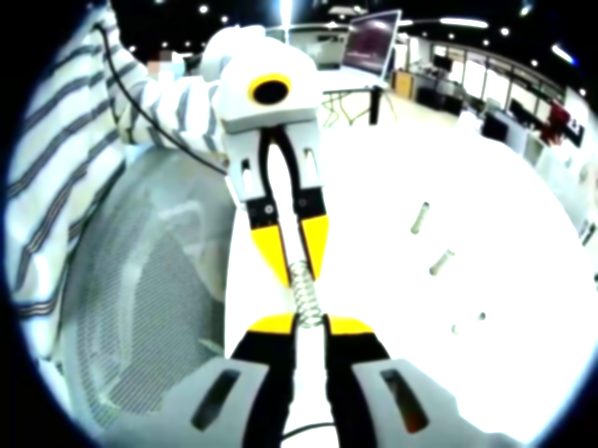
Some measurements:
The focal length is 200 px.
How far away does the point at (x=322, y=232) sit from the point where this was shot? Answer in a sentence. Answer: The distance between the lens and the point at (x=322, y=232) is 14.3 cm.
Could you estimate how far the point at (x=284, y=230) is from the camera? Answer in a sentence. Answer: The camera is separated from the point at (x=284, y=230) by 29.2 cm.
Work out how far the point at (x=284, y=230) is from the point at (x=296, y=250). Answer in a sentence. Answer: In the real scene, the point at (x=284, y=230) and the point at (x=296, y=250) are separated by 4.2 cm, point to point.
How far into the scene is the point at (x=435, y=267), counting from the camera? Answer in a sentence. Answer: The camera is separated from the point at (x=435, y=267) by 21.3 cm.
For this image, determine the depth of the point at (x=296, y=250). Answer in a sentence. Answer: Seen from the camera, the point at (x=296, y=250) lies at a depth of 26.7 cm.
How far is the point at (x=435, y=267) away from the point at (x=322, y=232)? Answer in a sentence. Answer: As the crow flies, the point at (x=435, y=267) to the point at (x=322, y=232) is 17.5 cm.
